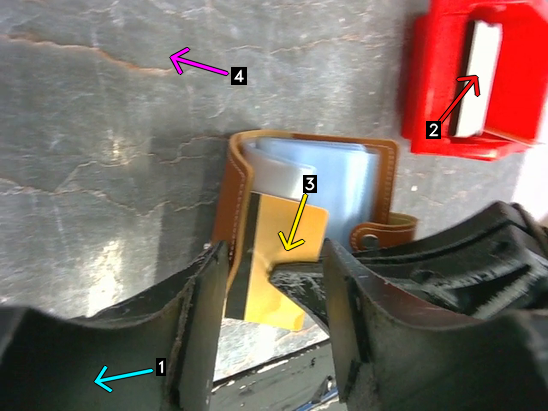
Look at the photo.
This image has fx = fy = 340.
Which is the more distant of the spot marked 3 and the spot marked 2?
the spot marked 2
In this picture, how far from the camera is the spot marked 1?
around 0.048 m
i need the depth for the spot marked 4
around 0.154 m
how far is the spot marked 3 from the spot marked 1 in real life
around 0.139 m
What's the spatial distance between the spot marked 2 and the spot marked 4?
around 0.235 m
